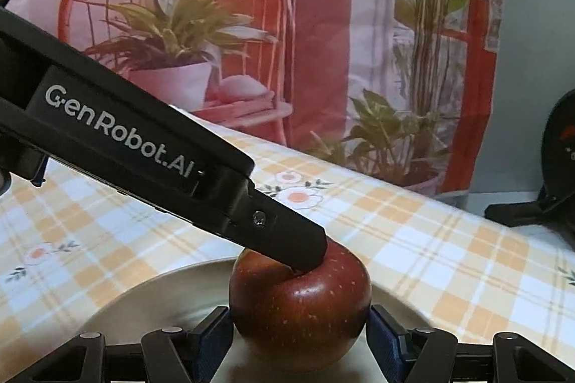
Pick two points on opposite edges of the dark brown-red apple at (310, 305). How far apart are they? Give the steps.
Physical size: about 5.0 cm
Edges: (231, 316), (371, 298)
Size in the image = sqrt((371 - 231)^2 + (316 - 298)^2) = 141 px
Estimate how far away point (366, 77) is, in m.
0.691
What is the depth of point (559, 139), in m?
1.030
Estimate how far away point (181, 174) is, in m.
0.085
